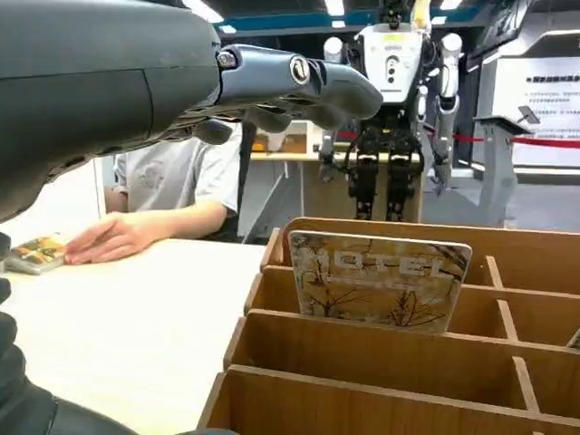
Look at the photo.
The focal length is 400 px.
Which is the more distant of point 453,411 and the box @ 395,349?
The box @ 395,349 is the more distant one.

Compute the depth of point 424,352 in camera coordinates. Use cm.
It's 13.3 centimeters away.

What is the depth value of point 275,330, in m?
Somewhere near 0.144 meters.

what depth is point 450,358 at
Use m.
Point 450,358 sits about 0.132 meters away.

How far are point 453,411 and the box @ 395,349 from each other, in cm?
Estimated: 2.7 centimeters.

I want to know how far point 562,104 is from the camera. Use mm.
Approximately 3989 millimeters.

